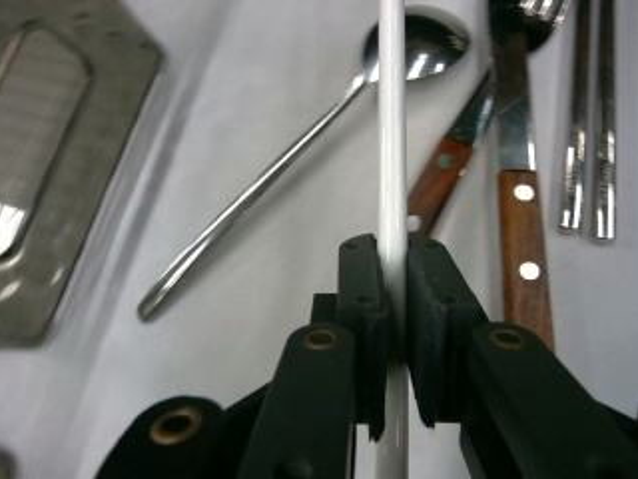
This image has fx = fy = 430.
Compute the depth of point (x=238, y=294) in camera coordinates. Report lengths in centimeters. Format: JSON
Answer: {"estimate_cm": 17.5}
Looking at this photo, what's the depth of the white chopstick @ (x=389, y=120) (centimeters)? Format: JSON
Answer: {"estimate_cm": 11.0}
So which is further, point (x=18, y=340) or point (x=190, y=44)? Format: JSON
Answer: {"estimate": "point (x=190, y=44)"}
Let me know the depth of point (x=613, y=116). Report lengths in centimeters. Format: JSON
Answer: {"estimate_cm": 15.2}
Checking: how far is point (x=613, y=116) from the white chopstick @ (x=389, y=120) (centimeters)? Format: JSON
Answer: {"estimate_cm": 10.1}
the camera and point (x=254, y=328) less than 8 centimetres apart? Format: JSON
Answer: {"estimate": false}
